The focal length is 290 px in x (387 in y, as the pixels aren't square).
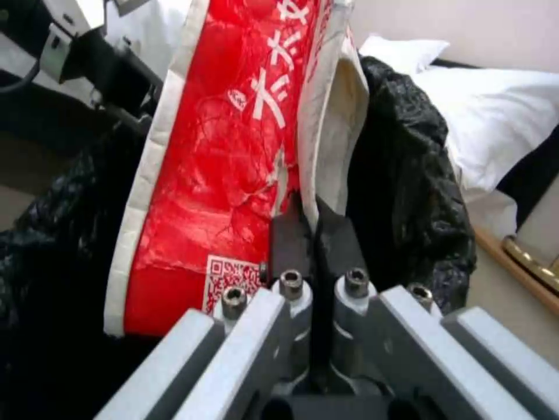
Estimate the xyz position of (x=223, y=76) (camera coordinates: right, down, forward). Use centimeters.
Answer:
(-2.5, -4.5, 12.7)

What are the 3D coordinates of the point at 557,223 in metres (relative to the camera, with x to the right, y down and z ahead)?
(0.916, 0.033, 0.931)

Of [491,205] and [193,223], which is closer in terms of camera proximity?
[193,223]

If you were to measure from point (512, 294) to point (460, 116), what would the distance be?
53.5 centimetres

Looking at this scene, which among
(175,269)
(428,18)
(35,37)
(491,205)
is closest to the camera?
(175,269)

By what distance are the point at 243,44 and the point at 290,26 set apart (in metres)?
0.025

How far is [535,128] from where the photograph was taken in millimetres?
929

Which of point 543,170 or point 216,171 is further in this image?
point 543,170

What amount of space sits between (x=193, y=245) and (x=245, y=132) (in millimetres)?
44

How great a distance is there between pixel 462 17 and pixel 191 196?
181.9 centimetres

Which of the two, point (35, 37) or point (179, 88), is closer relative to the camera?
point (179, 88)

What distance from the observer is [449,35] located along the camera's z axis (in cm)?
151.7

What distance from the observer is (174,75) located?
0.398 feet

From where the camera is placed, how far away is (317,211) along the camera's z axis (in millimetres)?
117

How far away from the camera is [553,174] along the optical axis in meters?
0.967

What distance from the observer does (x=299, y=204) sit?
0.402 feet

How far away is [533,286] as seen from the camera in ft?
1.977

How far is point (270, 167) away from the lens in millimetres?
128

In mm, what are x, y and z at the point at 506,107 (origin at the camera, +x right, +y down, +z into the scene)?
(764, -259, 948)

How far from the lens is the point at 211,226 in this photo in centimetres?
11.8

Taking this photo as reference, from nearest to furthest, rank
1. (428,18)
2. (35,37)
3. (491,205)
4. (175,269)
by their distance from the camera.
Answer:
(175,269), (35,37), (491,205), (428,18)

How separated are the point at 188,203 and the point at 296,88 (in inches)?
2.51

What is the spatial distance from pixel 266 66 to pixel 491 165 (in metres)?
1.049
